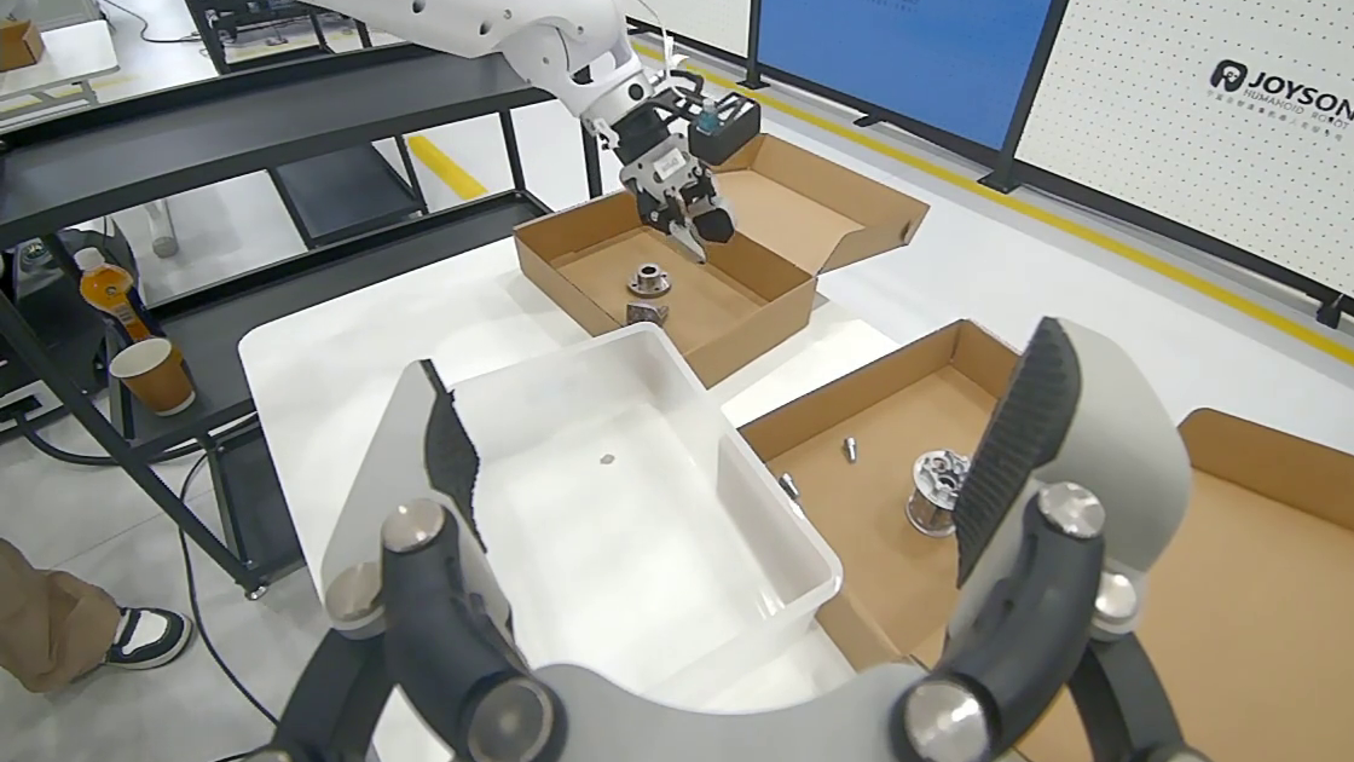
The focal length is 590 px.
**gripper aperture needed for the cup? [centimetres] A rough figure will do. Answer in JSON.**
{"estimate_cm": 7}

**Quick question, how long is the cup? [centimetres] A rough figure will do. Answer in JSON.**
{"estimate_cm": 11}

